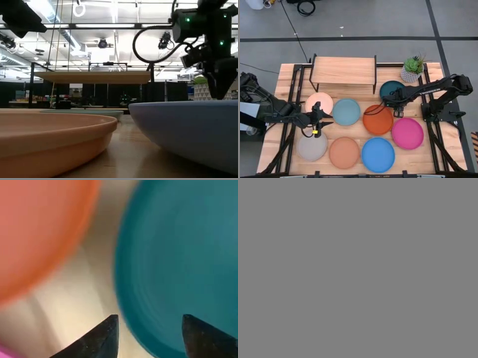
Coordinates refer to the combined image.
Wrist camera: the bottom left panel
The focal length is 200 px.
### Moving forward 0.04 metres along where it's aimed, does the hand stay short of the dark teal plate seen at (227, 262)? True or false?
true

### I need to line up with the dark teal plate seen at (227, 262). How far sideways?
right by 0.068 metres

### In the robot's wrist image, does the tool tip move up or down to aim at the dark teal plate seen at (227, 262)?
up

